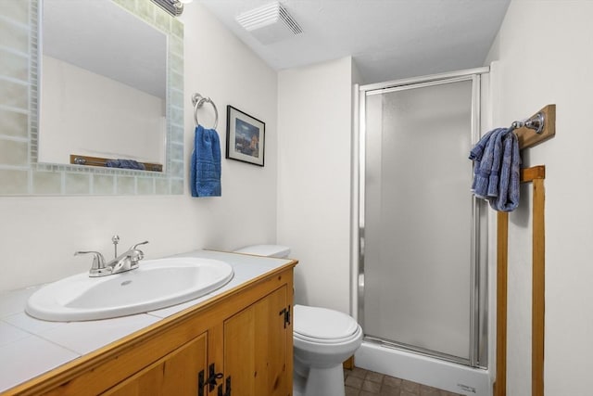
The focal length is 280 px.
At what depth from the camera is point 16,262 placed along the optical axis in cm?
87

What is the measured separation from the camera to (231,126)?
69.4 inches

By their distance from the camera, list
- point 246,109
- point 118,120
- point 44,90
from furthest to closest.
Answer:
point 246,109, point 118,120, point 44,90

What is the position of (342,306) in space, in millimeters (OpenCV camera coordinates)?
(339, 800, 2059)

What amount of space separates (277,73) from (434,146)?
4.46 ft

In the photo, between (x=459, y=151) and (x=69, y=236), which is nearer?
(x=69, y=236)

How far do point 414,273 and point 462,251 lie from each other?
0.34 metres

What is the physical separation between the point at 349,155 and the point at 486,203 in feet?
3.07

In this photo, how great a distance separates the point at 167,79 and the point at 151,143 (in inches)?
13.1

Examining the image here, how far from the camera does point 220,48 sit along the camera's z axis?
1702 mm

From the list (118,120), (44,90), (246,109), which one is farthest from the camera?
(246,109)

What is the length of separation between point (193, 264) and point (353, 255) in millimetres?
1274

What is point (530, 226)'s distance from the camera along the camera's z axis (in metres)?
1.15

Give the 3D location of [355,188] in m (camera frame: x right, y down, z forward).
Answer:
(0.44, -0.07, 2.10)

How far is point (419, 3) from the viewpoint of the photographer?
1.51 m

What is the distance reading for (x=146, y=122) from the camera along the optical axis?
1.26 metres

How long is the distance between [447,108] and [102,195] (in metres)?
2.05

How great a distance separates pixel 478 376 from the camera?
5.72ft

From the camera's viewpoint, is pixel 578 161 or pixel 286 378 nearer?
pixel 578 161

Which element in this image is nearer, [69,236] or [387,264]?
[69,236]

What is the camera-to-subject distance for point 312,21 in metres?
1.68

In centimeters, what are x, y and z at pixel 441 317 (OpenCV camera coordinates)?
(99, 81, 190)

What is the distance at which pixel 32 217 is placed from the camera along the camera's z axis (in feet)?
2.99
